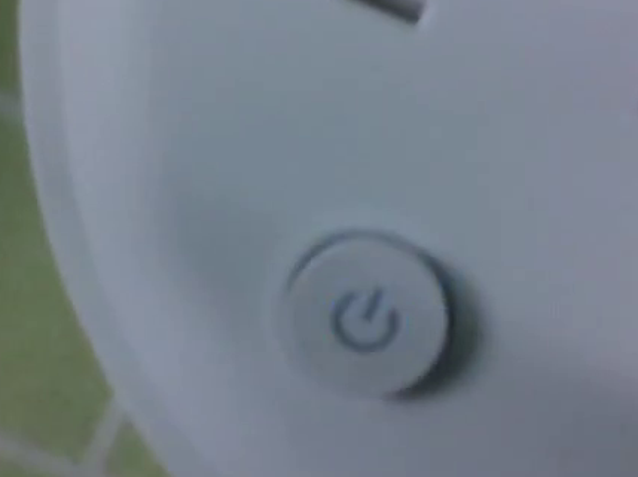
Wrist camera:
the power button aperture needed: 1.5 centimeters
